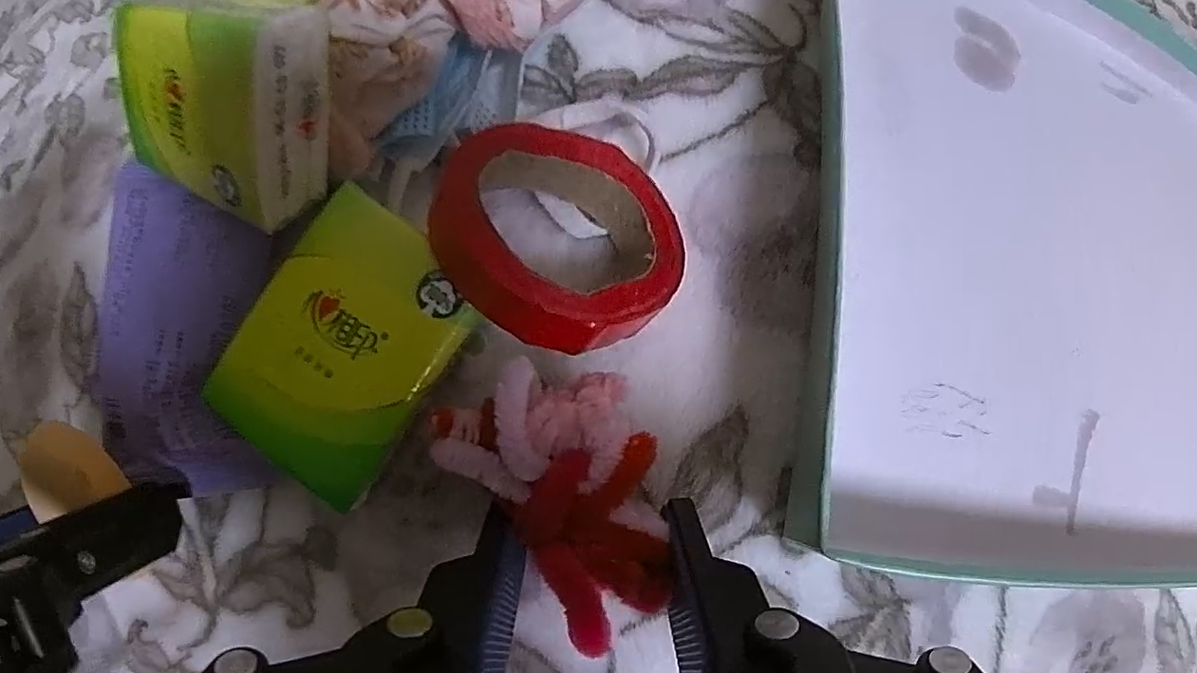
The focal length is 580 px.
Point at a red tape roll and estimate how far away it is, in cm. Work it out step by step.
Location: (576, 168)
Opposite edges: (462, 142), (645, 325)
Size in the image = sqrt((645 - 462)**2 + (325 - 142)**2) = 259 px
True size ~ 5.5 cm
Depth = focal length * true size / size in the image = 580 * 5.5 / 259 = 12.3 cm
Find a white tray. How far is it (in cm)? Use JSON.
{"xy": [1067, 373], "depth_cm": 12.7}
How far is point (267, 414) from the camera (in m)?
0.115
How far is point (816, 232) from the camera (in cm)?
14.3
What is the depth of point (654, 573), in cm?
10.4
